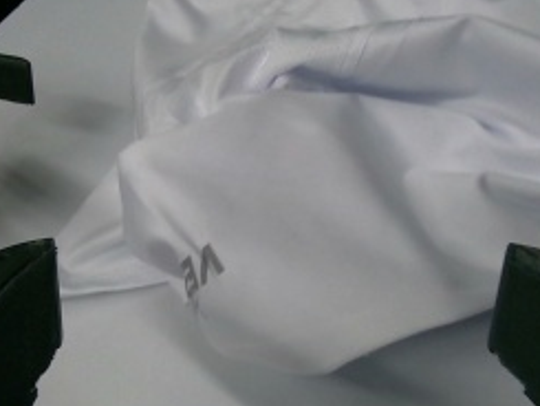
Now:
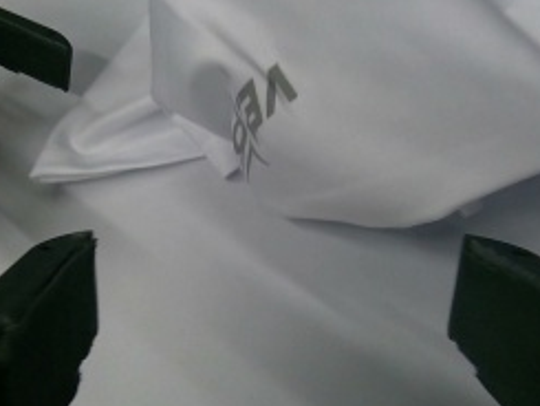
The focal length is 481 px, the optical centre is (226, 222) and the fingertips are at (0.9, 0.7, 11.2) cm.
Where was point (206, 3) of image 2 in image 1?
[159, 189]
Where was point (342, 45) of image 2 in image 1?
[260, 224]
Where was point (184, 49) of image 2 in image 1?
[141, 223]
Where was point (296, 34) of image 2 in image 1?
[227, 214]
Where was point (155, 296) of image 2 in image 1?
out of view
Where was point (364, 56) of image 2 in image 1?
[275, 235]
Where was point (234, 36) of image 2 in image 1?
[178, 220]
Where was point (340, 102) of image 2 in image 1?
[257, 271]
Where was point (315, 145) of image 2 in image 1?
[240, 303]
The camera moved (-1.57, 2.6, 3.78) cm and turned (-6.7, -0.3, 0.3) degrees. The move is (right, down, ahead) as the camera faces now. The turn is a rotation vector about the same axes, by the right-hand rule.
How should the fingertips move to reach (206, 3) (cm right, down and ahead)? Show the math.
Match in image 1: (159, 189)
Lens distortion: small
With the camera's turn undone = (159, 189) rotated by (6.7, 0.3, -0.3) degrees = (160, 132)
Parallax in y = 132 - 3 = 129 px
Pixels from centre = 132 - 222 = -90 px
Depth = (focal length * move down - pixels from centre * move ahead) / parallax = (481 * 2.6 - (-90) * 3.78) / 129 = (1250.6 - (-340.2)) / 129 = 1590.8 / 129 = 12.3 cm
Right of the camera = (x - centre x) * depth / focal length = (206 - 226) * 12.3 / 481 = -0.5 cm
Down from the camera = (y - centre y) * depth / focal length = (3 - 222) * 12.3 / 481 = -5.6 cm
From the fingertips = (right, down, depth) - fingertips = (-0.5, -5.6, 12.3) - (0.9, 0.7, 11.2) = (-1.4, -6.3, 1.1) cm
Would the fingertips close on that exact spot? no
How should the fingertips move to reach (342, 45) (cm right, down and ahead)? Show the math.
Match in image 1: (260, 224)
Lens distortion: small
With the camera's turn undone = (260, 224) rotated by (6.7, 0.3, -0.3) degrees = (263, 167)
Parallax in y = 167 - 45 = 122 px
Pixels from centre = 167 - 222 = -55 px
Depth = (focal length * move down - pixels from centre * move ahead) / parallax = (481 * 2.6 - (-55) * 3.78) / 122 = (1250.6 - (-207.9)) / 122 = 1458.5 / 122 = 12.0 cm
Right of the camera = (x - centre x) * depth / focal length = (342 - 226) * 12.0 / 481 = 2.9 cm
Down from the camera = (y - centre y) * depth / focal length = (45 - 222) * 12.0 / 481 = -4.4 cm
From the fingertips = (right, down, depth) - fingertips = (2.9, -4.4, 12.0) - (0.9, 0.7, 11.2) = (2.0, -5.1, 0.8) cm
Would the fingertips close on that exact spot? no
